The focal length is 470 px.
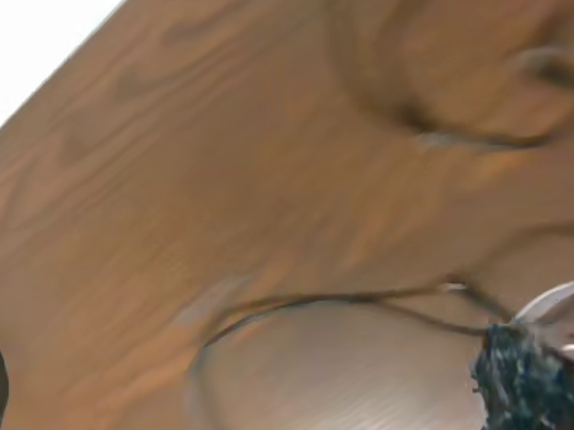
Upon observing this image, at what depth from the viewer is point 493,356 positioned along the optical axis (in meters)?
0.097

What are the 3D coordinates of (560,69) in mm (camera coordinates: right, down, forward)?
(192, -104, 359)

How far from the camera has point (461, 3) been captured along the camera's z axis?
37.9cm

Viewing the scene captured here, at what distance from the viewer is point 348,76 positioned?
40.3cm

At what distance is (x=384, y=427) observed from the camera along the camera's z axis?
0.384m

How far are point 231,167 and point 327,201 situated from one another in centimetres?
9.4

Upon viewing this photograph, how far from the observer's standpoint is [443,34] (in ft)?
1.255

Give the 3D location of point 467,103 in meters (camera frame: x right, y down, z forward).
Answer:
(0.135, -0.085, 0.376)

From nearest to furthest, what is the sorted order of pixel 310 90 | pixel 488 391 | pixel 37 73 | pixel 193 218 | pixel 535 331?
1. pixel 488 391
2. pixel 535 331
3. pixel 310 90
4. pixel 193 218
5. pixel 37 73

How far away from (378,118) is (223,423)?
0.983 feet

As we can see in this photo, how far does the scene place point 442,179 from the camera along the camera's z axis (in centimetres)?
37.9

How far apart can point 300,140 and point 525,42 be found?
7.09 inches

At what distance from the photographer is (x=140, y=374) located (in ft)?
1.481

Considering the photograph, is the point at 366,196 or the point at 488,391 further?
the point at 366,196

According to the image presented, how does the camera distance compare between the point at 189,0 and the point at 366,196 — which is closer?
the point at 366,196

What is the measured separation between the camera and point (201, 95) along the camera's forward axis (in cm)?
44.2

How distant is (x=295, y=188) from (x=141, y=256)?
17.0 cm

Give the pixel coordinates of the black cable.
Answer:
(350, 301)
